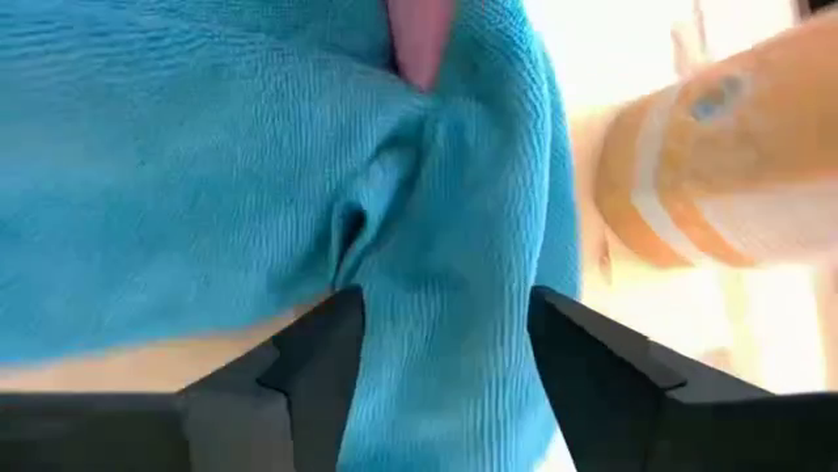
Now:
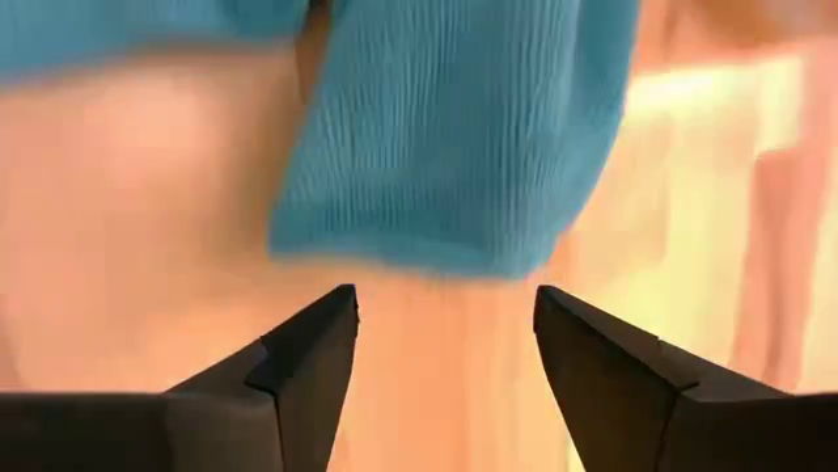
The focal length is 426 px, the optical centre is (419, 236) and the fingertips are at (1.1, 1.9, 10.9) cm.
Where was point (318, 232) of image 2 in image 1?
out of view
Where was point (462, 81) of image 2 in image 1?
[447, 353]
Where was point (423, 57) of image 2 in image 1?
[417, 333]
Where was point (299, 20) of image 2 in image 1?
[320, 289]
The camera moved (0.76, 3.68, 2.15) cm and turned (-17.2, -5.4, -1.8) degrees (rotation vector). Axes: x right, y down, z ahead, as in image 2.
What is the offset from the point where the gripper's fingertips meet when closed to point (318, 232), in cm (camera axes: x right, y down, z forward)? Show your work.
Same point in image 1: out of view, so can't triangulate
Depth ≈ 12.2 cm
Right of the camera = (x - centre x) × depth / focal length = (318 - 419) × 12.2 / 426 = -2.9 cm
Down from the camera = (y - centre y) × depth / focal length = (232 - 236) × 12.2 / 426 = -0.1 cm
From the fingertips = (right, down, depth) - fingertips = (-2.9, -0.1, 12.2) - (1.1, 1.9, 10.9) = (-4.0, -2.0, 1.3) cm
Would closing now pinch that exact spot? no
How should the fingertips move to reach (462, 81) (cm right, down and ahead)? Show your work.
Same point in image 1: (447, 353)
Lens distortion: small
Corrected for the turn = (447, 353) rotated by (17.2, 5.4, 1.8) degrees = (485, 224)
Disparity in y = 224 - 81 = 143 px
Pixels from centre = 224 - 236 = -12 px
Depth = (focal length × move down - pixels from centre × move ahead) / disparity = (426 × 3.68 - (-12) × 2.15) / 143 = (1567.68 - (-25.8)) / 143 = 1593.48 / 143 = 11.1 cm
Right of the camera = (x - centre x) × depth / focal length = (462 - 419) × 11.1 / 426 = 1.1 cm
Down from the camera = (y - centre y) × depth / focal length = (81 - 236) × 11.1 / 426 = -4.0 cm
From the fingertips = (right, down, depth) - fingertips = (1.1, -4.0, 11.1) - (1.1, 1.9, 10.9) = (0.0, -5.9, 0.2) cm
Would closing now pinch that exact spot? no
